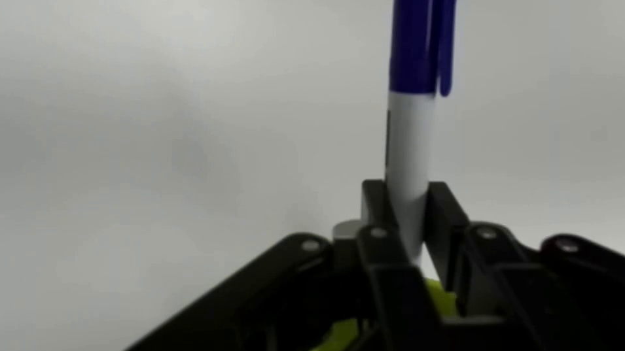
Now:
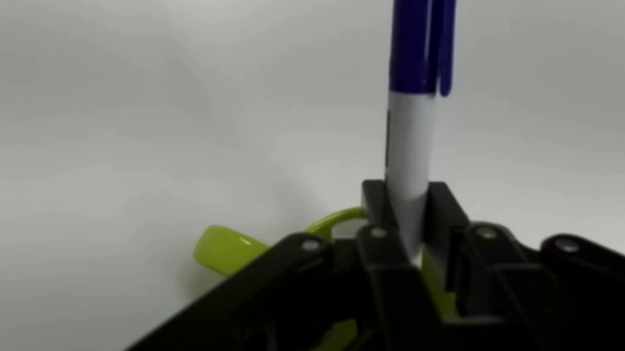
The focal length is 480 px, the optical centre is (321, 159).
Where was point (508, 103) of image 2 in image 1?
[513, 126]
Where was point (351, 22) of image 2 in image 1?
[348, 61]
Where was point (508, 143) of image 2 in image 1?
[517, 167]
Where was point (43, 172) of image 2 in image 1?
[63, 249]
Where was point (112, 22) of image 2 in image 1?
[114, 89]
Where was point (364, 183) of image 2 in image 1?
on the gripper
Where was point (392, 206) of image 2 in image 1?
on the gripper
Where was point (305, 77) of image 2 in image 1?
[310, 123]
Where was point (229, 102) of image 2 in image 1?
[237, 157]
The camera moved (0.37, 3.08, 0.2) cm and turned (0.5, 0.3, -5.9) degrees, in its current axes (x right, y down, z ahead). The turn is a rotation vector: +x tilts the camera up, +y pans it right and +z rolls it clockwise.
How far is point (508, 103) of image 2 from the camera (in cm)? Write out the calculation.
In image 1: (513, 126)
Lens distortion: small
Corrected for the turn = (513, 126) rotated by (-0.5, -0.3, 5.9) degrees = (512, 150)
Shift in y = 150 - 103 = 47 px
Pixels from centre = 150 - 159 = -9 px
Depth = (focal length × move down - pixels from centre × move ahead) / shift = (480 × 3.08 - (-9) × 0.2) / 47 = (1478.4 - (-1.8)) / 47 = 1480.2 / 47 = 31.5 cm
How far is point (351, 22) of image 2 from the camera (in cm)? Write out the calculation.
In image 1: (348, 61)
Lens distortion: small
Corrected for the turn = (348, 61) rotated by (-0.5, -0.3, 5.9) degrees = (355, 69)
Shift in y = 69 - 22 = 47 px
Pixels from centre = 69 - 159 = -90 px
Depth = (focal length × move down - pixels from centre × move ahead) / shift = (480 × 3.08 - (-90) × 0.2) / 47 = (1478.4 - (-18)) / 47 = 1496.4 / 47 = 31.8 cm
